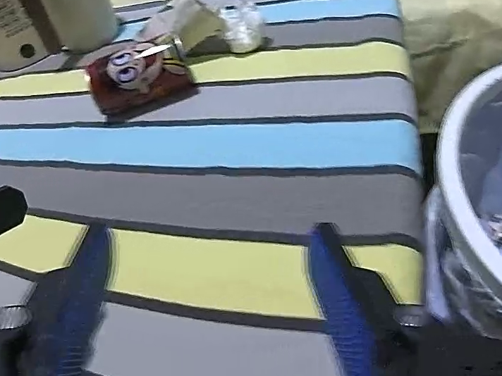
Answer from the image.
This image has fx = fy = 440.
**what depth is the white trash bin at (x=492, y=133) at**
28.7 cm.

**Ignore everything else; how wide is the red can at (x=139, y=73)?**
5.5 cm.

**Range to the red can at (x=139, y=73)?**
35.4 cm.

